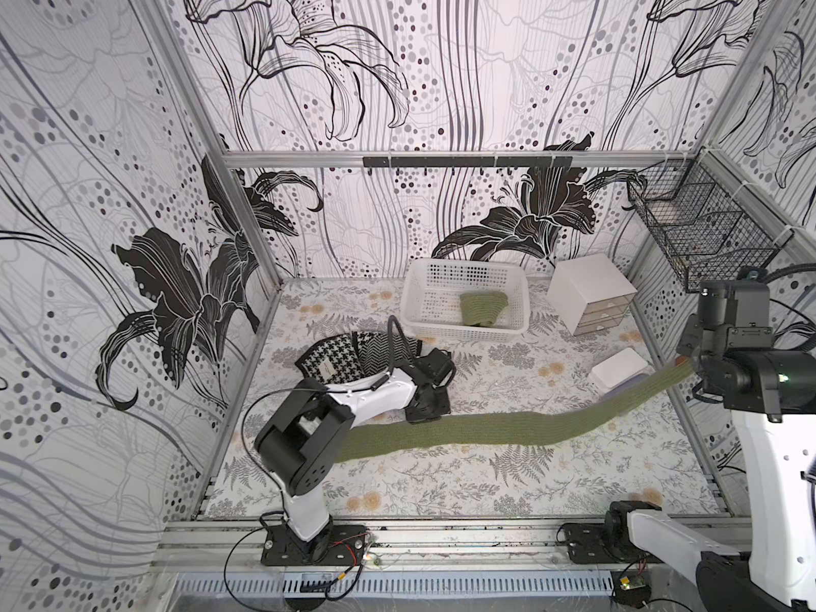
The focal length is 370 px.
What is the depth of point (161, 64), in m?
0.750
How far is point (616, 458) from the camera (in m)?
0.862
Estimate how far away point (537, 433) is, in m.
0.888
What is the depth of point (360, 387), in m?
0.560
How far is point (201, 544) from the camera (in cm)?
77.1
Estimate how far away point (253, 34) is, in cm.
74.8
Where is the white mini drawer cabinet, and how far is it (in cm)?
(588, 292), 101.0 cm
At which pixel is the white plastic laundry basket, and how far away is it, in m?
(441, 298), 1.178 m
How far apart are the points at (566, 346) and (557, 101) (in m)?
0.627
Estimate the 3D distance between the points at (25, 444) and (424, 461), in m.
0.665
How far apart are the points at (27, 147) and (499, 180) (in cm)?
89.4
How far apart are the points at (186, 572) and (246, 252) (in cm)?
79.0
